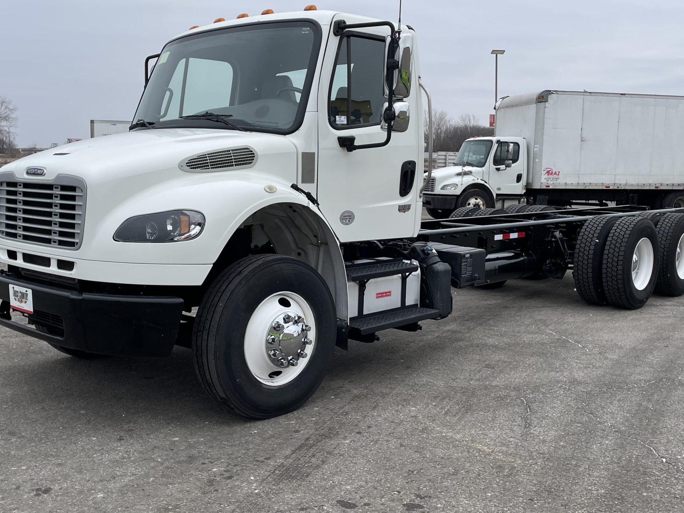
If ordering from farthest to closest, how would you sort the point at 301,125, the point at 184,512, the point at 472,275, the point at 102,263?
the point at 472,275 → the point at 301,125 → the point at 102,263 → the point at 184,512

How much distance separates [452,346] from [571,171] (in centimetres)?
1379

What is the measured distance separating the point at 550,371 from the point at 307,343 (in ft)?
7.39

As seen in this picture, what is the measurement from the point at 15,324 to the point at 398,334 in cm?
367

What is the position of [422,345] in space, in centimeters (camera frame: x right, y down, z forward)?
(73, 80, 723)

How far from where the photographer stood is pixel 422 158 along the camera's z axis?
6.27 metres

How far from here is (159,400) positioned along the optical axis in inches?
213

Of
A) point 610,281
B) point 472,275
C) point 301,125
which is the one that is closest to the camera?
point 301,125

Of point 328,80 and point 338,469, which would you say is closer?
point 338,469

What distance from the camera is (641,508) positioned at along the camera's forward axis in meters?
3.82

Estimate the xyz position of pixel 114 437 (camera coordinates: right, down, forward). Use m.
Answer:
(-1.34, 1.06, 4.68)

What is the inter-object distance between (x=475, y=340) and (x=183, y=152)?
12.2 ft

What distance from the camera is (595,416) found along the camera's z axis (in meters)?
5.22

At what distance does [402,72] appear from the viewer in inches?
210

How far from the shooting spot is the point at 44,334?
186 inches

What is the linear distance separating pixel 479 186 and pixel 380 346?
12569mm

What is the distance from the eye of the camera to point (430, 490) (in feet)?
13.1

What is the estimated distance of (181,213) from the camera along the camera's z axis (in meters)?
4.49

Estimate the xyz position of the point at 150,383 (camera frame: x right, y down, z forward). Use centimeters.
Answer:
(-139, 92, 579)

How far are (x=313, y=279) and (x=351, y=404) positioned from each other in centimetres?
92

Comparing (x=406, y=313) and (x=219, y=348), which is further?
(x=406, y=313)

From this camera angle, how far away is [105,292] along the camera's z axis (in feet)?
15.1

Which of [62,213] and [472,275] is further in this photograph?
[472,275]
